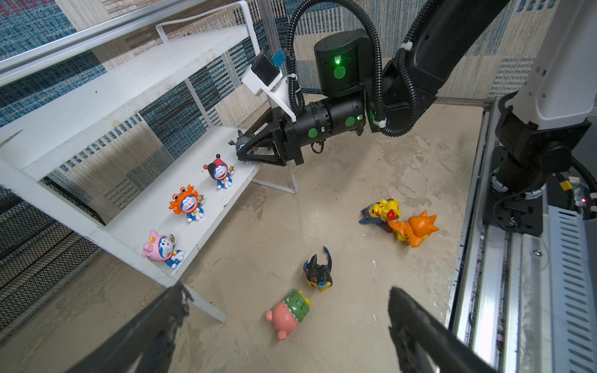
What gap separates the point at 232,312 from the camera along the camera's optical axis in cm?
37.4

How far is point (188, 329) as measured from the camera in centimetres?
37.3

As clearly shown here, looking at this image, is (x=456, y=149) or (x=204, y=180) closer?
(x=204, y=180)

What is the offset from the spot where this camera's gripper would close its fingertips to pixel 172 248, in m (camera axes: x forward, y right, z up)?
(0.160, -0.138, -0.027)

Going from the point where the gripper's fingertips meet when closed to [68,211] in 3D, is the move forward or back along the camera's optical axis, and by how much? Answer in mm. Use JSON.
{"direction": "forward", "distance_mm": 63}

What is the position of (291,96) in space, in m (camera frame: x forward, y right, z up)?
(0.286, 0.007, 0.107)

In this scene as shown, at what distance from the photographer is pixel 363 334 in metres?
0.309

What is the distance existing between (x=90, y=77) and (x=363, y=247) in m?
0.687

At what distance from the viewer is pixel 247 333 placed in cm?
34.7

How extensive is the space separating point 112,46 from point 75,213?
0.519m

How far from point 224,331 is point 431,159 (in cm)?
54.4

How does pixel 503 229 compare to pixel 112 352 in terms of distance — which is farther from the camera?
pixel 503 229

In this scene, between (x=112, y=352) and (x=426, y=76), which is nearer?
(x=112, y=352)

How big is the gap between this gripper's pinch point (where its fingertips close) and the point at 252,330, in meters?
0.318

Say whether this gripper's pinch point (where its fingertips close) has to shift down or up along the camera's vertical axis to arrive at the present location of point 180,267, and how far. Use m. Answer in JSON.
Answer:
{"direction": "down", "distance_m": 0.053}

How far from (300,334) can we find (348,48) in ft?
1.276

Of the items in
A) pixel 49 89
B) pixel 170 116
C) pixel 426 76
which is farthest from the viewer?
pixel 170 116

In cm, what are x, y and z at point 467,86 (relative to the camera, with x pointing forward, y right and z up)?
(59.0, 51.2, 24.8)

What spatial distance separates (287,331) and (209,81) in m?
0.710

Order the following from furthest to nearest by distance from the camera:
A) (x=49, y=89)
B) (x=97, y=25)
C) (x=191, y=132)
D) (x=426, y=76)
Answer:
(x=191, y=132) → (x=97, y=25) → (x=49, y=89) → (x=426, y=76)

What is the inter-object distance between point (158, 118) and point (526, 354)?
84.7 cm

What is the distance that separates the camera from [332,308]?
34.0cm

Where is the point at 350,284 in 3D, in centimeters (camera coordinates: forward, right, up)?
(35.6, 10.9, -16.8)

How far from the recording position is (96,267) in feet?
1.725

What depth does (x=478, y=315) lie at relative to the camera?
0.965ft

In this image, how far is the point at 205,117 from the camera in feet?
1.587

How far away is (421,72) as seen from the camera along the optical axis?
0.838 ft
